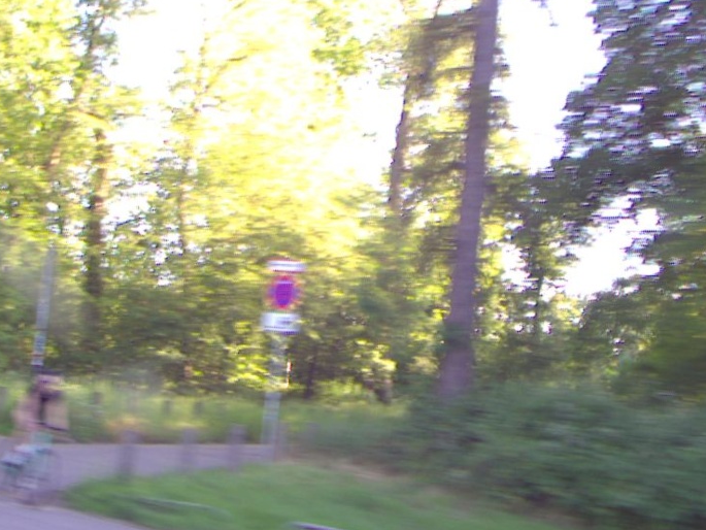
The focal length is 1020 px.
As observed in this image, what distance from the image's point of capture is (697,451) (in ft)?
44.5

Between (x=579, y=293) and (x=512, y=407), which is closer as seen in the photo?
(x=512, y=407)

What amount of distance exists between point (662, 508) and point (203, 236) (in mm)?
21881

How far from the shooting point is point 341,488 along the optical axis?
15212 millimetres

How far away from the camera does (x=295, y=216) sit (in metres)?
29.6

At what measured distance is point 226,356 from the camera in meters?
35.9

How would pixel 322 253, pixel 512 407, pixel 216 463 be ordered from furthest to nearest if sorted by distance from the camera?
pixel 322 253, pixel 216 463, pixel 512 407

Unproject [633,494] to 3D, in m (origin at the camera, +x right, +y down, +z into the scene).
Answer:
(3.62, 2.88, 13.33)

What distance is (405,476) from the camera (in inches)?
615

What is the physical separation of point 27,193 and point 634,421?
60.0 ft

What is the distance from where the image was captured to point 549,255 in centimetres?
2265

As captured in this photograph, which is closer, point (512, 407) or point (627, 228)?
point (512, 407)

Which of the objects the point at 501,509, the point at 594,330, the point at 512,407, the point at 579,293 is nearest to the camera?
the point at 501,509

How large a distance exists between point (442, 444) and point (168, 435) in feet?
25.5

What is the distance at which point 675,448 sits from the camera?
1380 cm

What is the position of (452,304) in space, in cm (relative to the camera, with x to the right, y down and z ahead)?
(166, 67, 1755)

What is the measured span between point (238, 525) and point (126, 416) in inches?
386

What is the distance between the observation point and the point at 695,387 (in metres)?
18.7

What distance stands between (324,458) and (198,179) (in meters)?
15.4

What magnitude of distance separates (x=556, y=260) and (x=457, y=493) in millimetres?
7523

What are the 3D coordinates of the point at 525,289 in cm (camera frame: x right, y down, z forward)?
(376, 56, 2309)

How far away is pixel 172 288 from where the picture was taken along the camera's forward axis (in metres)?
32.1
